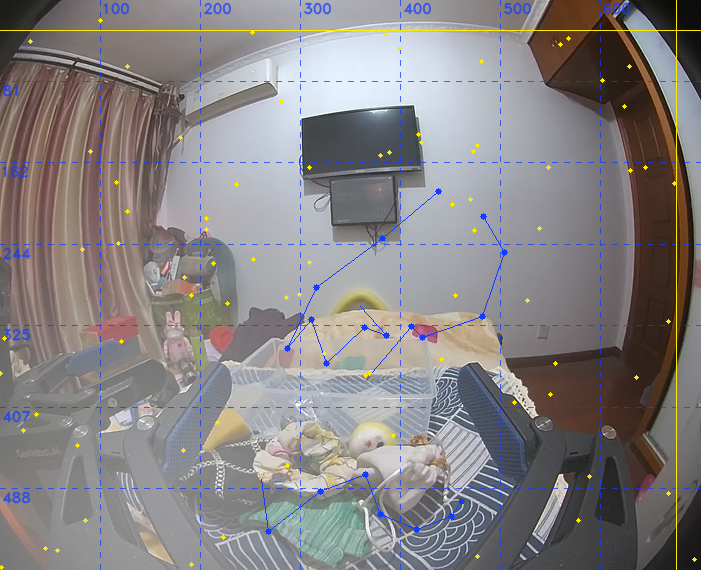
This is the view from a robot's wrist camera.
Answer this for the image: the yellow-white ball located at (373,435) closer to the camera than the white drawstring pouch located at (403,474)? no
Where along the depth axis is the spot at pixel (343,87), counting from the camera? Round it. 5 feet
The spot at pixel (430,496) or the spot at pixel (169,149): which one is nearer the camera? the spot at pixel (430,496)
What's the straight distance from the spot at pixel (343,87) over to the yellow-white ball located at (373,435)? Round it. 6 feet
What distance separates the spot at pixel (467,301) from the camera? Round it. 5 feet
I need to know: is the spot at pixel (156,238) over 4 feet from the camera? yes
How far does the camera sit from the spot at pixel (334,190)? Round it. 5 feet
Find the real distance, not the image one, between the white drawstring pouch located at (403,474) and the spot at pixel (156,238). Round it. 7 feet
